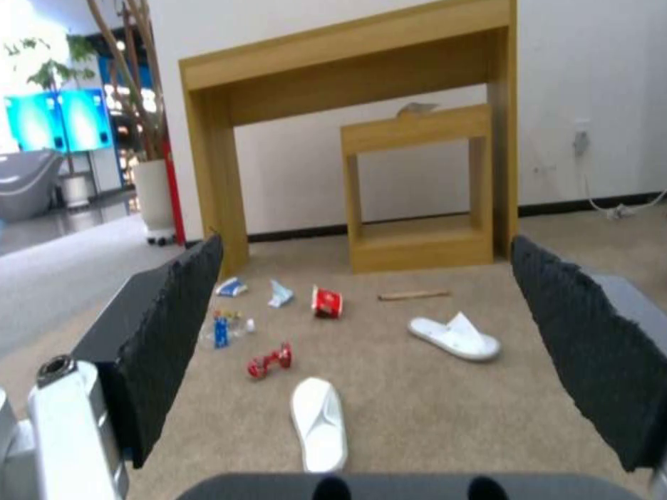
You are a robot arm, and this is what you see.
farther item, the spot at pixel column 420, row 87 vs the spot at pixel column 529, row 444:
the spot at pixel column 420, row 87
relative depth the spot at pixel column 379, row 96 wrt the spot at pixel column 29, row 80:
-4.27m
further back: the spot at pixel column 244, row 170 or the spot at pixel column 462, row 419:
the spot at pixel column 244, row 170
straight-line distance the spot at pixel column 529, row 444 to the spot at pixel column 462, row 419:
0.12m
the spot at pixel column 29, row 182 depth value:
5.81m
